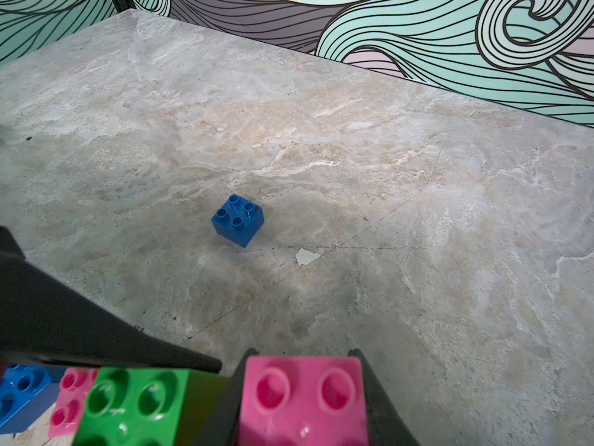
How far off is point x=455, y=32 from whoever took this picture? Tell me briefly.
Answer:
Relative to the camera, point x=455, y=32 sits at a depth of 0.342m.
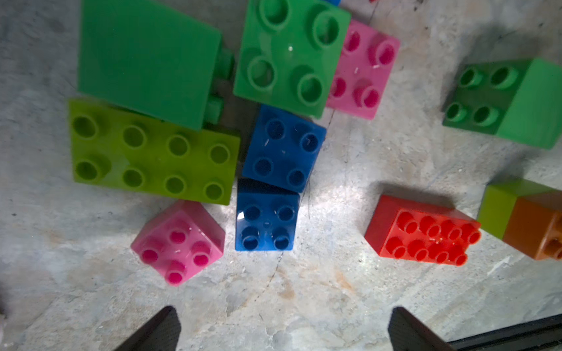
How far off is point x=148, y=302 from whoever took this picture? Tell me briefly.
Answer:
Relative to the camera, point x=148, y=302 sits at a depth of 0.139m.
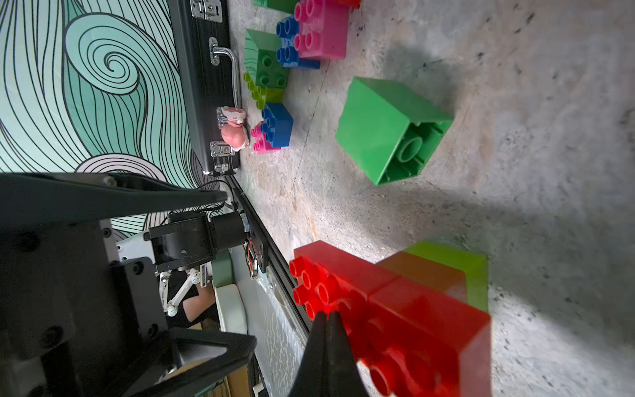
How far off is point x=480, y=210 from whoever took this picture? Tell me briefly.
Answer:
Relative to the camera, point x=480, y=210 sits at a depth of 0.097m.
